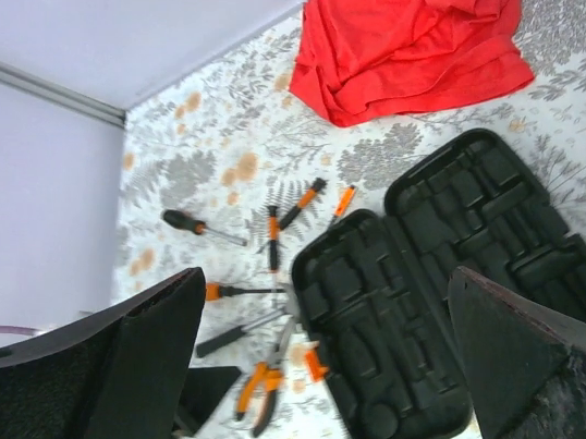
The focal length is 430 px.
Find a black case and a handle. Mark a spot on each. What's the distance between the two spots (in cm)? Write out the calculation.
Black case: pixel (469, 208), depth ≈ 43.7 cm
Handle: pixel (232, 334), depth ≈ 60.5 cm
Gap across the image ≈ 33.0 cm
Depth gap = 60.5 − 43.7 = 16.8 cm
Straight-line distance = √(gap across the image² + depth gap²) = √(33.0² + 16.8²) = 37.0 cm
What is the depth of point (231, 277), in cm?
64.5
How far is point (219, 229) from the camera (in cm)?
68.0
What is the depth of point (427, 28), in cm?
50.2
